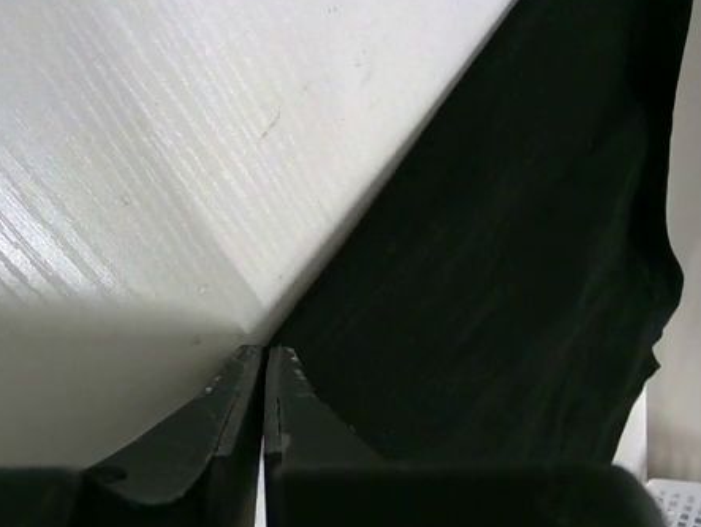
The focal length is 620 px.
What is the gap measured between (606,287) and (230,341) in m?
0.310

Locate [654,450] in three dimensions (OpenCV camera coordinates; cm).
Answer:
(34.7, 21.5, 73.6)

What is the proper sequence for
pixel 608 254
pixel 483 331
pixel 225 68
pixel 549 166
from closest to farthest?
pixel 225 68 < pixel 483 331 < pixel 549 166 < pixel 608 254

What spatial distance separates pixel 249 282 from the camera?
0.484 ft

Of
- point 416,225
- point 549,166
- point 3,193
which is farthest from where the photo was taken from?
point 549,166

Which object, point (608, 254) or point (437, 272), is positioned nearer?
point (437, 272)

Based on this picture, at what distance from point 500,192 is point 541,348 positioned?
0.324ft

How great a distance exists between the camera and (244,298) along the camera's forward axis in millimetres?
147

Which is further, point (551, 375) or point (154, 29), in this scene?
point (551, 375)

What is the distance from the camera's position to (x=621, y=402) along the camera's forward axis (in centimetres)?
47.6

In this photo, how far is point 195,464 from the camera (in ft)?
0.244

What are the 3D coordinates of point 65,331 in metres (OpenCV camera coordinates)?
(-0.053, 0.013, 0.109)

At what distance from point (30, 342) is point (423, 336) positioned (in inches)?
5.50

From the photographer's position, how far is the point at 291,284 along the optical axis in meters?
0.160

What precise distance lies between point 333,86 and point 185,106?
0.049 metres

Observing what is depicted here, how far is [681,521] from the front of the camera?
68.4 cm

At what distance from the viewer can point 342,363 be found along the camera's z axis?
7.13 inches

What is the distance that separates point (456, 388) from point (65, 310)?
0.556 feet

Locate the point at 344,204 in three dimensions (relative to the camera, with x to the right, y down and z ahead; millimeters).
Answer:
(-2, -16, 173)

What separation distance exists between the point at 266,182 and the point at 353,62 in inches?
1.74

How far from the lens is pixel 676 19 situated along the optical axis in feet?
1.111

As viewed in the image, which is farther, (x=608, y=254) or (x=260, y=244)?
(x=608, y=254)

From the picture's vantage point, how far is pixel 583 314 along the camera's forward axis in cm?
35.4
